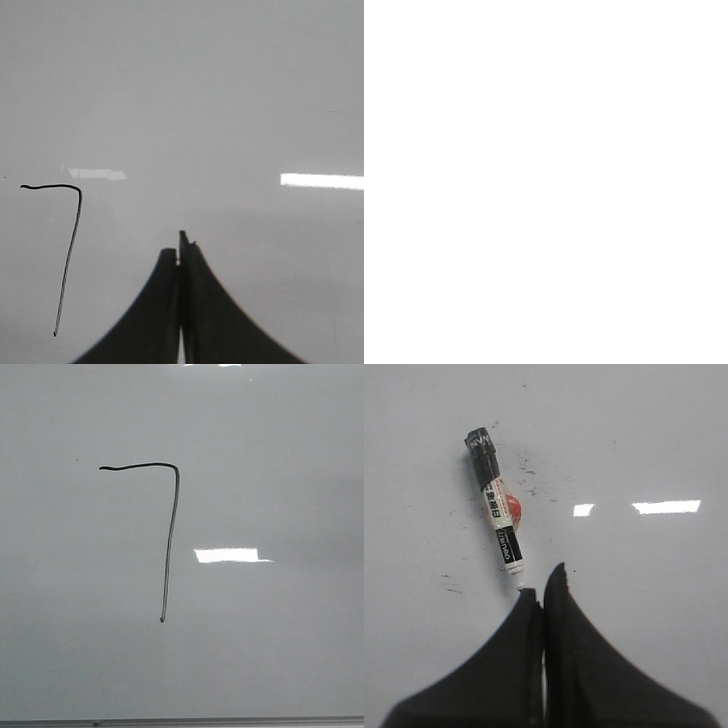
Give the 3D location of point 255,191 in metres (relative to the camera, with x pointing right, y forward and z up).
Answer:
(0.072, 0.369, -0.009)

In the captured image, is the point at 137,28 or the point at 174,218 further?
the point at 137,28

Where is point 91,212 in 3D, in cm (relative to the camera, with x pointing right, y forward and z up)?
(-10.4, 42.7, -3.4)

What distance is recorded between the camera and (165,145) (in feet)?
1.33

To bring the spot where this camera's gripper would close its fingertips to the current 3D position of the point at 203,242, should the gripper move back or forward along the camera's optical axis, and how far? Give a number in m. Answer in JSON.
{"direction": "forward", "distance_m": 0.262}

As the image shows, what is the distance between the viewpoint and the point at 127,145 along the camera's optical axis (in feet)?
1.38

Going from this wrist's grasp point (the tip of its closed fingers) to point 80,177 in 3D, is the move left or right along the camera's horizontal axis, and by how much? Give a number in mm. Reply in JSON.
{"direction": "left", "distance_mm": 120}

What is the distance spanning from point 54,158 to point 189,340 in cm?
40.4

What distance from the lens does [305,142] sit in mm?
359

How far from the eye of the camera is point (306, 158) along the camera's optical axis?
1.172ft

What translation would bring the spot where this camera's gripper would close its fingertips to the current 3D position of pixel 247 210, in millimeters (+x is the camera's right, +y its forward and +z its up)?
(64, 252, 1)

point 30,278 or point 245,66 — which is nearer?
point 245,66

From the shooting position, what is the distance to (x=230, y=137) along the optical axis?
38.4cm

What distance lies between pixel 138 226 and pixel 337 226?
0.20 meters

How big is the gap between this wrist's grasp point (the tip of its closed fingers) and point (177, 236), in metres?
0.27

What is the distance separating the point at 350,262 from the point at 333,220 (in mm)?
38

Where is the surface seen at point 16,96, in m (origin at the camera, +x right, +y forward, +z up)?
(-0.214, 0.480, 0.110)

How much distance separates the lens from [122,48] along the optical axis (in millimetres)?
438

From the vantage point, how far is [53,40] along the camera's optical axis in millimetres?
470

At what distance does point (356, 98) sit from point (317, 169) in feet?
0.24

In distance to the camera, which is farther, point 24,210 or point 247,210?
point 24,210

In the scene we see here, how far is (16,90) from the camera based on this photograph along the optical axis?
48.0 cm

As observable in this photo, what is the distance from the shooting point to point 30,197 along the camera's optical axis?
1.499ft

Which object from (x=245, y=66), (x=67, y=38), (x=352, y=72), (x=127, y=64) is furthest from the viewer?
(x=67, y=38)

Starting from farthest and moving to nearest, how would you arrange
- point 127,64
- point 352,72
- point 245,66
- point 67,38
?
point 67,38 → point 127,64 → point 245,66 → point 352,72

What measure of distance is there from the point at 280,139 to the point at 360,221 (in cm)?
10.2

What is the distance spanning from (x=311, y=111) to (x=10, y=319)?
16.04 inches
